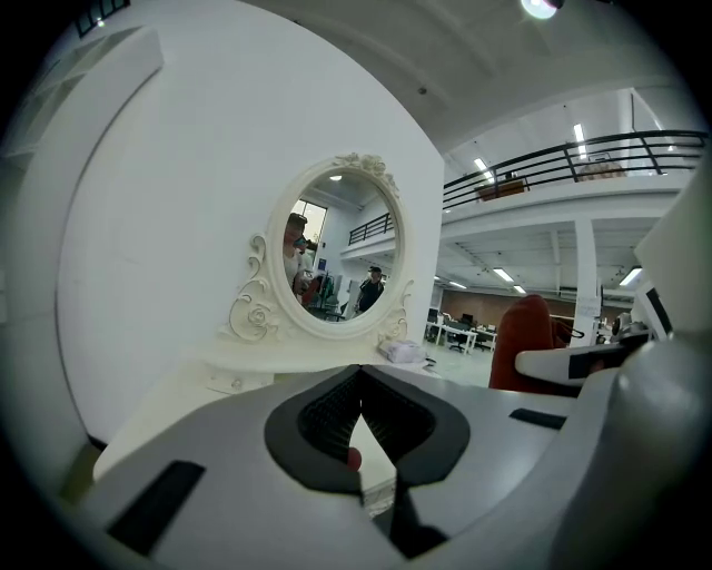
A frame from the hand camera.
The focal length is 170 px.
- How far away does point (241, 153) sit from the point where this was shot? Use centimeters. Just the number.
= 23.6
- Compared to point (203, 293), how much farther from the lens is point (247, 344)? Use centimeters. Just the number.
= 4.2
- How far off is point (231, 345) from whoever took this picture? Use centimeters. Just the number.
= 26.2
